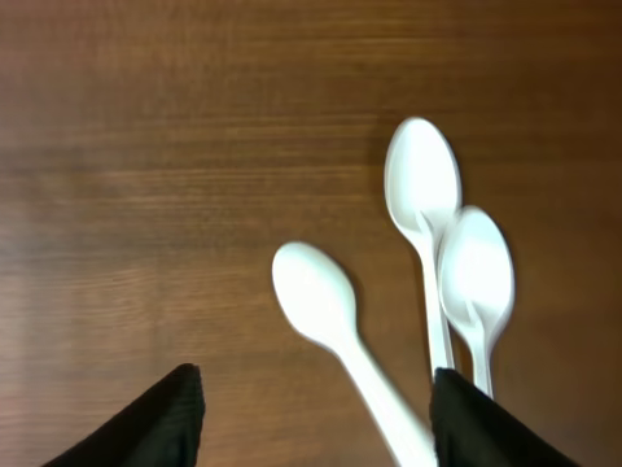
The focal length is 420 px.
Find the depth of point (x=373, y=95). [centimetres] 22.7 cm
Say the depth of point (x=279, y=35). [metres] 0.229 m
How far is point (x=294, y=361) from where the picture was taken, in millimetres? 202 mm
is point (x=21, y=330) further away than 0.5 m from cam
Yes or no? no
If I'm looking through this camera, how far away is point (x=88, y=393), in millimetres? 193 mm
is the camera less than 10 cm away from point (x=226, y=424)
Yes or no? no
